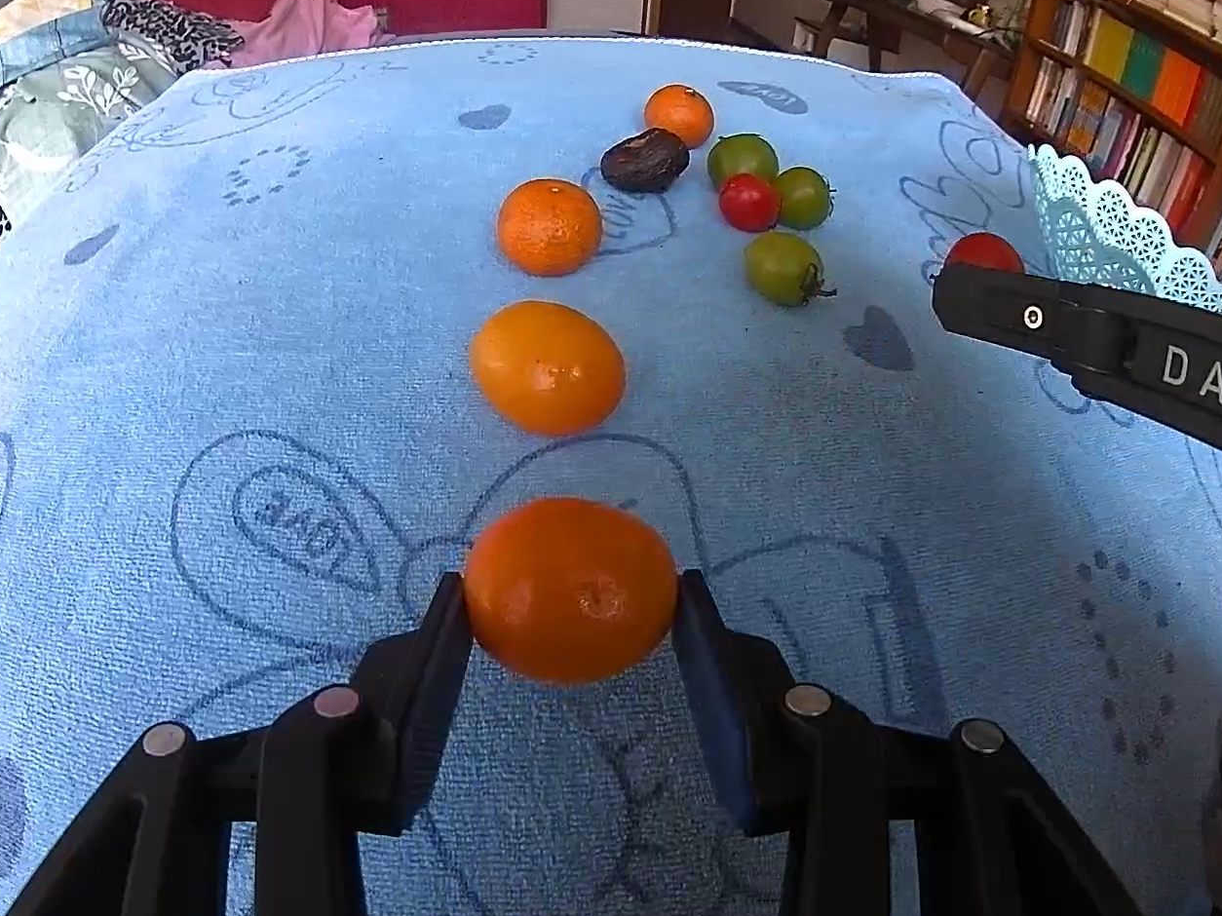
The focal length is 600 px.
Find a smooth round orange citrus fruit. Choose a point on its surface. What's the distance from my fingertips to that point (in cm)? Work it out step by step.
Where the fingertips would meet: pixel (570, 590), depth ≈ 13.1 cm
Smooth round orange citrus fruit: pixel (570, 588), depth ≈ 10.4 cm
Ahead = object depth - fingertip depth = 10.4 - 13.1 = -2.7 cm
Right of the fingertips ≈ 0.0 cm
Down from the fingertips ≈ -0.7 cm
Straight-line distance = sqrt(ahead^2 + right^2 + down^2) = sqrt((-2.7)^2 + 0.0^2 + (-0.7)^2) = 2.8 cm
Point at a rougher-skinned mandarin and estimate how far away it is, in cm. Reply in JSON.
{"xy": [548, 227], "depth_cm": 20.5}
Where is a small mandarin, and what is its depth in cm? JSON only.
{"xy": [681, 116], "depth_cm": 29.0}
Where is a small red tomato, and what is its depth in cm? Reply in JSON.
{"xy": [746, 200], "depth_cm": 24.1}
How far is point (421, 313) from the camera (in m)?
0.208
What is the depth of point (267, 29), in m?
1.122
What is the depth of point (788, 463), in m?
0.175
